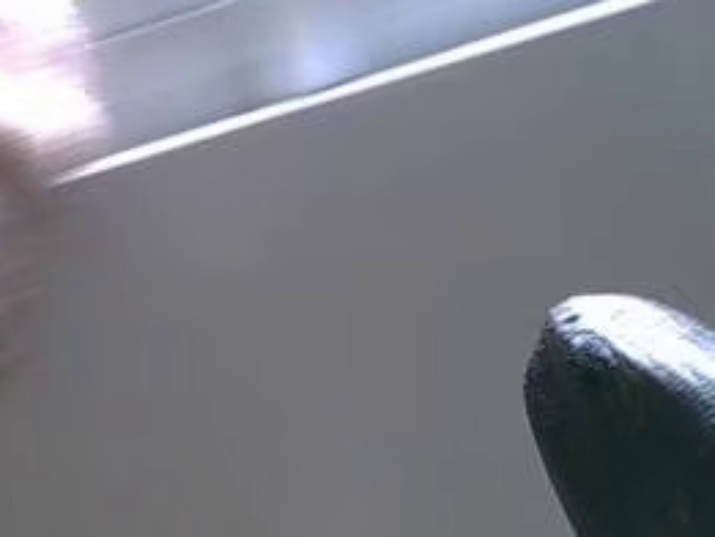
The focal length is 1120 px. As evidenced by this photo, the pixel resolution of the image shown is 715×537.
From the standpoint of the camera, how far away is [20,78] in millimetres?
314

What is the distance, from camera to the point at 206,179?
32.8cm

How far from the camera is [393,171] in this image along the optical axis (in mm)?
332

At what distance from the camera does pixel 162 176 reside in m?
0.326

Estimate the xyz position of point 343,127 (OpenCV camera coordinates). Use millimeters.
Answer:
(-5, -42, 329)

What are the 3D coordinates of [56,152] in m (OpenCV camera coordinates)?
(-0.087, -0.033, 0.309)

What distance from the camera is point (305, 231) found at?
33.4 cm

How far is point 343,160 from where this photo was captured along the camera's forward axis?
0.331m

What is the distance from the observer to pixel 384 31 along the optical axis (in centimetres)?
40.3

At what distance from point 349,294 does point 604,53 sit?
101mm

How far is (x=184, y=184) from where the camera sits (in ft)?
1.074

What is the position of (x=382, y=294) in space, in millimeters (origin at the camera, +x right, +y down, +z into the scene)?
(6, 8, 338)

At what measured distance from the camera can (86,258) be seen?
0.326 m
